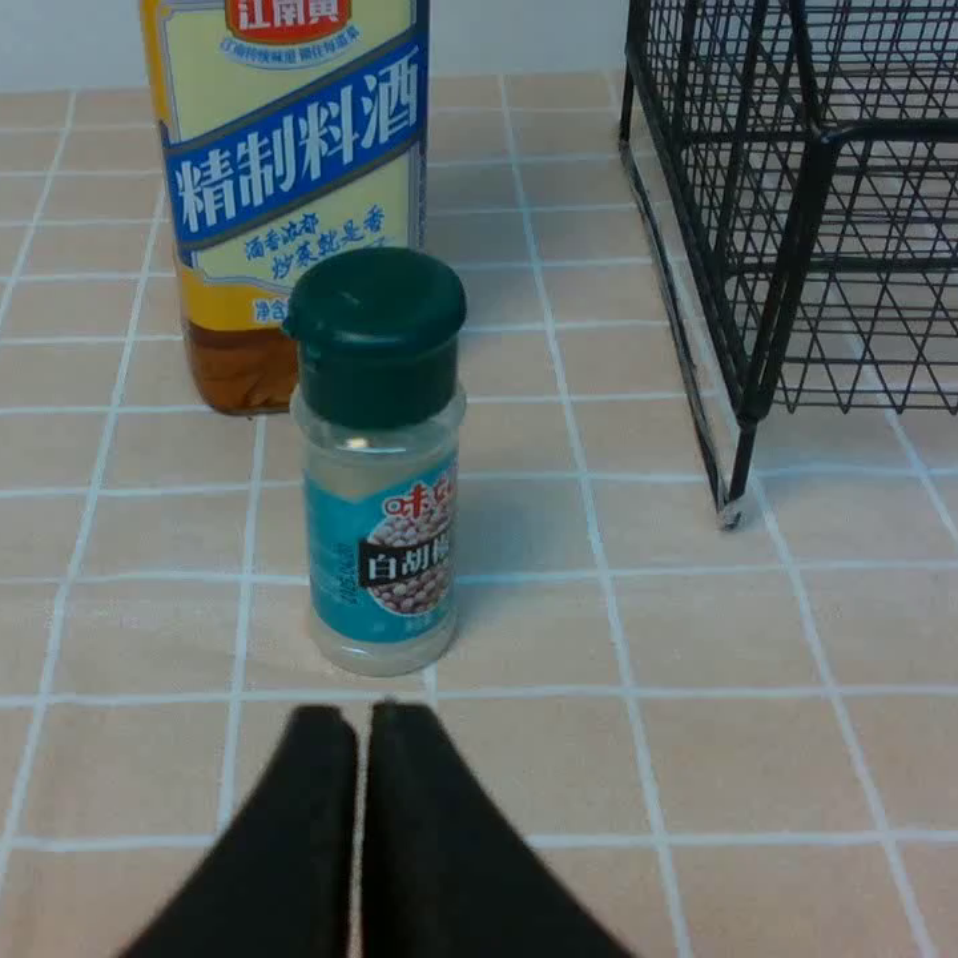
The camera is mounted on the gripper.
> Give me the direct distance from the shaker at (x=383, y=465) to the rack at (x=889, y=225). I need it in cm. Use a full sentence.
Measured in 3D, the distance from the shaker at (x=383, y=465) to the rack at (x=889, y=225) is 29.5 centimeters.
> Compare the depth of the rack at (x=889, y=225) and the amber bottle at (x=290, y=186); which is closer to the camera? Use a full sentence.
Between the rack at (x=889, y=225) and the amber bottle at (x=290, y=186), the one that comes first in depth is the amber bottle.
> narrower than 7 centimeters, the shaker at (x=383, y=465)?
yep
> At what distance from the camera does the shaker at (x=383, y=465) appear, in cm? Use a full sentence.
The scene depth at the shaker at (x=383, y=465) is 25.3 centimeters.
